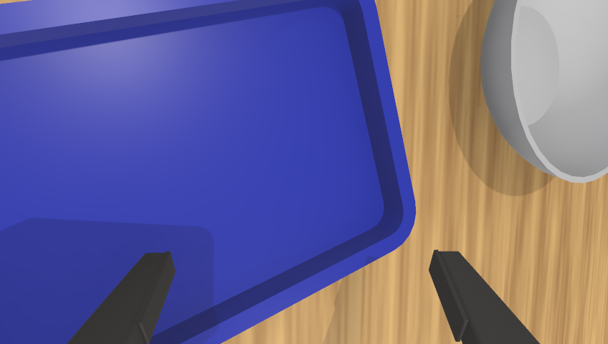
* **farthest of the bowl at (550, 83) and the tray at (192, 158):** bowl
* **pixel (104, 2) ↔ the bowl at (550, 83) distance (cm):** 23.1
* **closer: pixel (104, 2) or pixel (495, 263):** pixel (104, 2)
